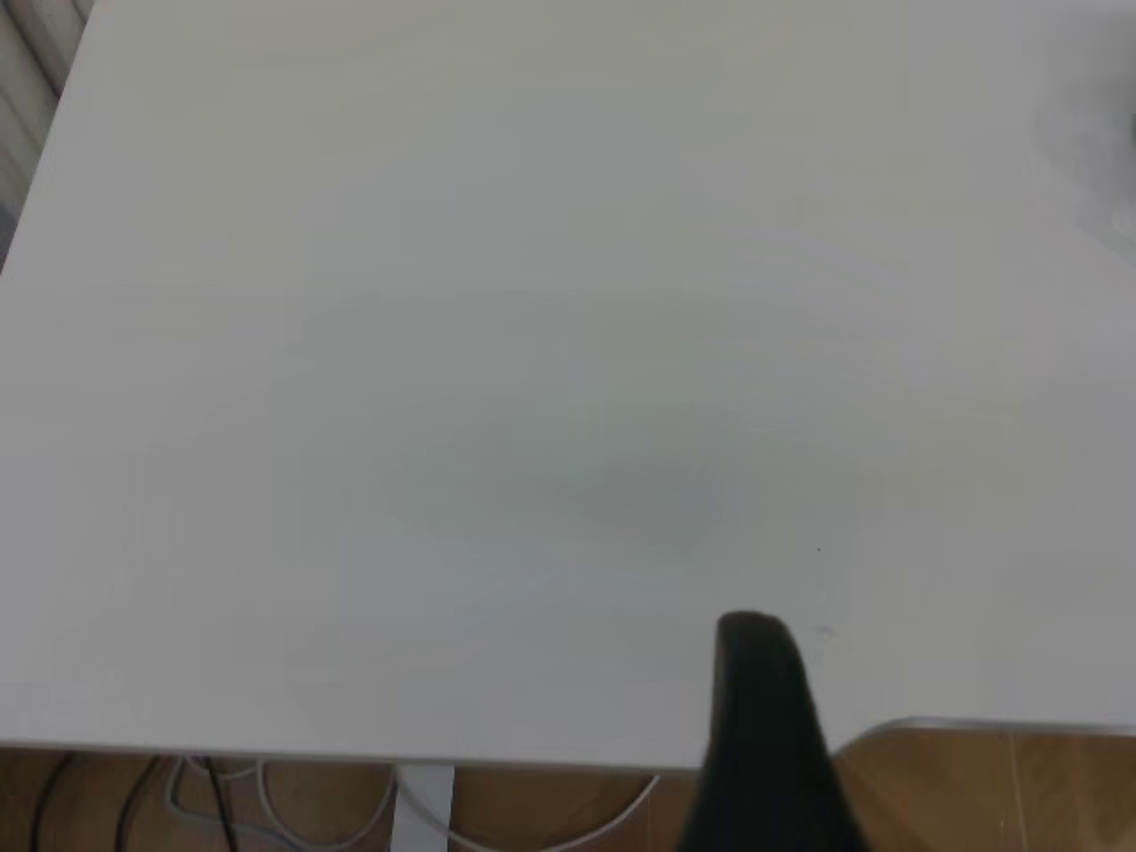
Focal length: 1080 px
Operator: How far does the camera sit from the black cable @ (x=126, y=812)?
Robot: About 1.309 m.
